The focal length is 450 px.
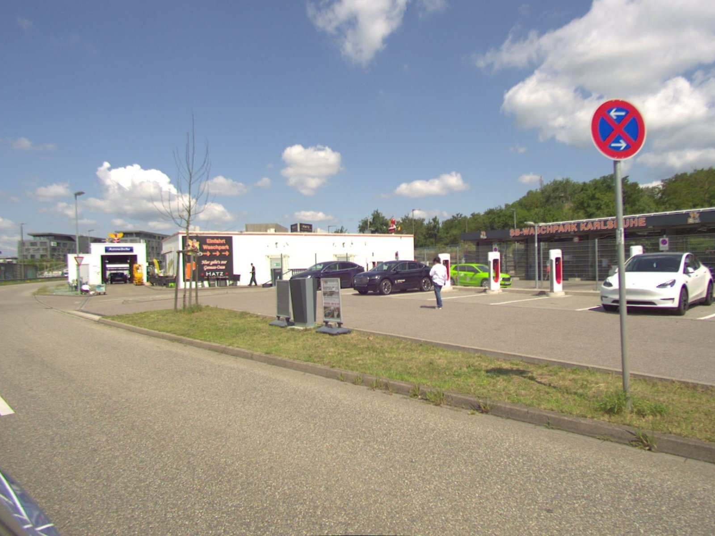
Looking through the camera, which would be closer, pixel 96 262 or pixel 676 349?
pixel 676 349

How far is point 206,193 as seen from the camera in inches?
532

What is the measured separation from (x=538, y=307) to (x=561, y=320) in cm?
342

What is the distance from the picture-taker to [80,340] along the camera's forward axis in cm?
1113

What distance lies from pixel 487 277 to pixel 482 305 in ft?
31.3

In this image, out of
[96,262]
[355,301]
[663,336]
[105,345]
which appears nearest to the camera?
[663,336]

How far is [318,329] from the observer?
10.2 meters

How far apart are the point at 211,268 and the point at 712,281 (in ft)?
107

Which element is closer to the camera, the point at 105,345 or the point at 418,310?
the point at 105,345

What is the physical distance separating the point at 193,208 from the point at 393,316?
22.8 feet

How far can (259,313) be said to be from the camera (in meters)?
15.8

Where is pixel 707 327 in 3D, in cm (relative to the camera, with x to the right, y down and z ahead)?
(762, 125, 965)

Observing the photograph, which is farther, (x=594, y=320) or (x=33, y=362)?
(x=594, y=320)

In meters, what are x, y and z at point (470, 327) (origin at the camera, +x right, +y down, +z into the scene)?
(2.72, 1.39, 10.70)

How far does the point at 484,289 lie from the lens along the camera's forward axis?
73.4 ft

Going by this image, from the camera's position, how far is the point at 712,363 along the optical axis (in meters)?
6.53

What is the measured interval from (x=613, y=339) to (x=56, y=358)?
10636 mm

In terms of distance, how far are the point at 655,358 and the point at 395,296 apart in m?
14.3

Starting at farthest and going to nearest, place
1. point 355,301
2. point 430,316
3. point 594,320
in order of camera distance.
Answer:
1. point 355,301
2. point 430,316
3. point 594,320

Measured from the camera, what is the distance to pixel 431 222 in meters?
77.0

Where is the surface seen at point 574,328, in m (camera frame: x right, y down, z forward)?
(4.95, 1.34, 10.13)

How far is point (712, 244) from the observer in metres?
42.1

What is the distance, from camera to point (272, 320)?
12.8 metres
